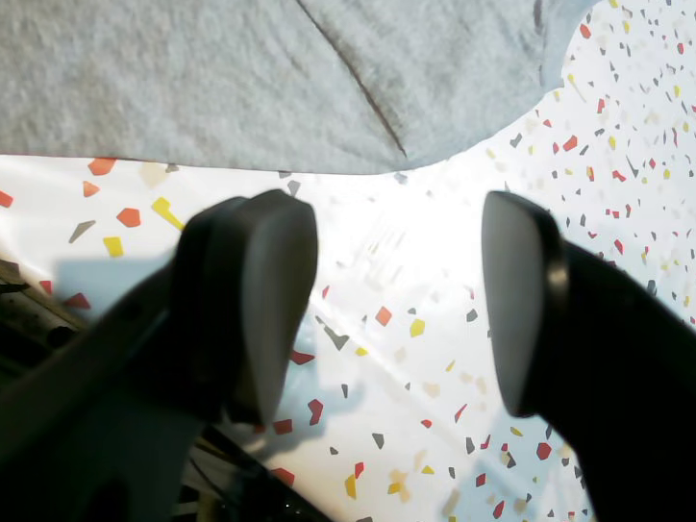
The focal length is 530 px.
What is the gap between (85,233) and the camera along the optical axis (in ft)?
0.78

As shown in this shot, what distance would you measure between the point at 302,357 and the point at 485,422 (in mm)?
141

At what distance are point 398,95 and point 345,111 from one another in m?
0.04

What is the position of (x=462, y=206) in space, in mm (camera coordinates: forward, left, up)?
(350, -78, 37)

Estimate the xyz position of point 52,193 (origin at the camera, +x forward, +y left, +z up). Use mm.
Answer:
(230, 125, 29)

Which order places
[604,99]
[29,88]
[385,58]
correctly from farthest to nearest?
1. [604,99]
2. [385,58]
3. [29,88]

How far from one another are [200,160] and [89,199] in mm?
52

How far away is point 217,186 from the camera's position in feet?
0.87

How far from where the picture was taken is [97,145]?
23.7 centimetres

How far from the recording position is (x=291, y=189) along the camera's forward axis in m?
0.28

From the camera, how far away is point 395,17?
1.035 ft

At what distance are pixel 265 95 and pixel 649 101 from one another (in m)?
0.40

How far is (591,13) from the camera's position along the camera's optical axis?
42.6 cm

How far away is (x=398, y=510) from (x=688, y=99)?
1.649 ft

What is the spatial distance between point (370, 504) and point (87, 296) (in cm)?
18.8

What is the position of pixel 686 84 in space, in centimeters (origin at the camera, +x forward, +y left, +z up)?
(52.2, -35.5, 18.5)

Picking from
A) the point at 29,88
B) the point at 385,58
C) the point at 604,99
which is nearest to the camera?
the point at 29,88

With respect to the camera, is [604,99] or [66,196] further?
[604,99]

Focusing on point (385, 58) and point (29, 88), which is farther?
point (385, 58)

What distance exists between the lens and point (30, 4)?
22.3cm

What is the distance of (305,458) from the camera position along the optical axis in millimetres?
284

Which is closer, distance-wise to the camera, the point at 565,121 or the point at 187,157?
the point at 187,157

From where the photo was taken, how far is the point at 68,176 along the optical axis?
0.23 m
